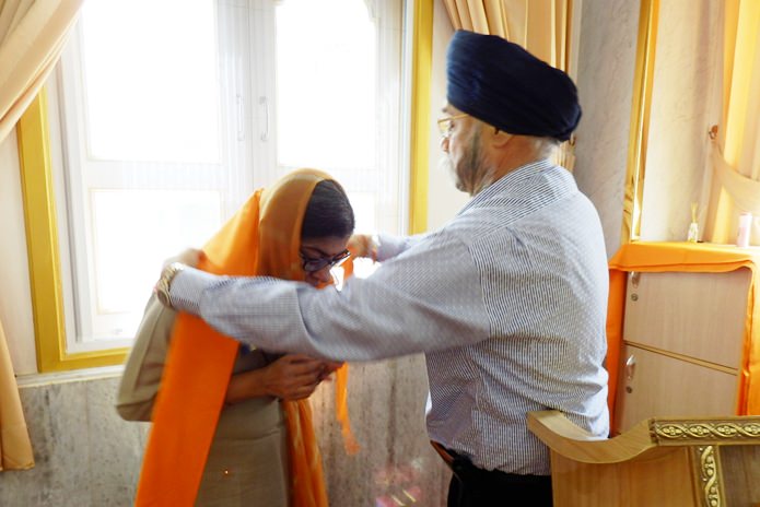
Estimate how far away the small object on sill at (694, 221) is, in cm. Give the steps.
Edges: (695, 203), (692, 242)
Real size ≈ 17.4 cm
Size in the image = √((695 − 692)² + (242 − 203)²) = 39 px
Focal length ≈ 470 px
Distance from the camera = focal length × real size ÷ size in the image = 470 × 17.4 ÷ 39 = 209.7 cm
